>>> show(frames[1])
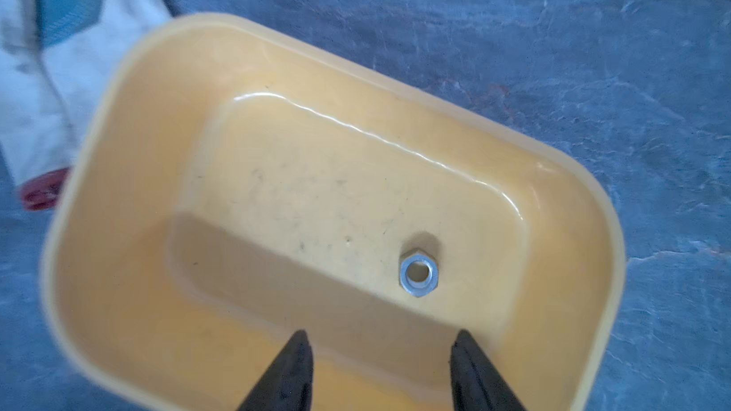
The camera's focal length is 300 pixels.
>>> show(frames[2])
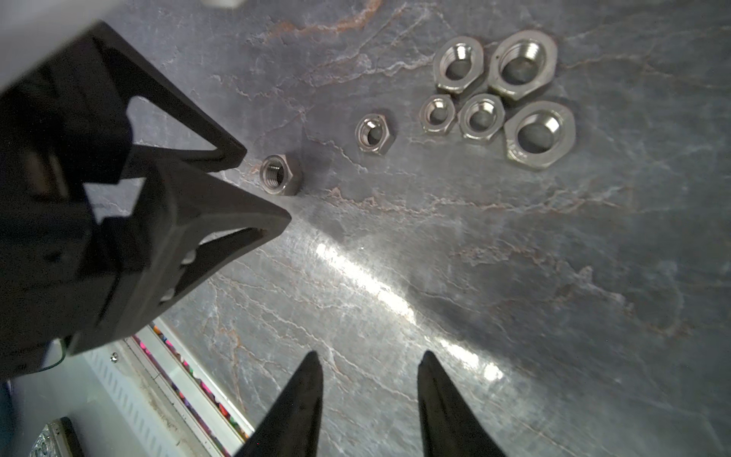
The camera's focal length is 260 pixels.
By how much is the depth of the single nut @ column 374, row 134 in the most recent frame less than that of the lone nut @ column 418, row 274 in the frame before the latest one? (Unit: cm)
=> 4.5 centimetres
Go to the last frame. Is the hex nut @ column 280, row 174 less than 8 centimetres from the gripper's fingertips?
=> no
